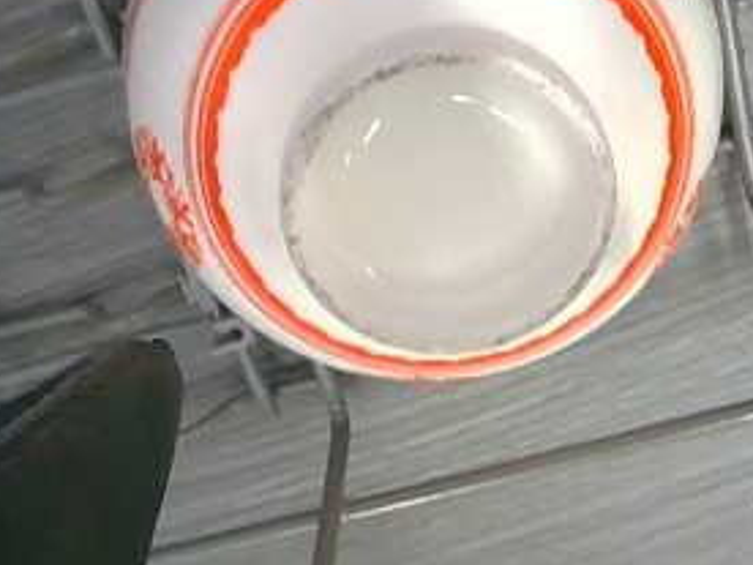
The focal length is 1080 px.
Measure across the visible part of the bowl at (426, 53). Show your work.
True span ~ 9.9 cm
Edge pixels: (136, 141), (714, 25)
Apparent span = sqrt((714 - 136)**2 + (141 - 25)**2) = 590 px
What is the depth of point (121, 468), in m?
0.126
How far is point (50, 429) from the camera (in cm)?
10.6
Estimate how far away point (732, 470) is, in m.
0.265
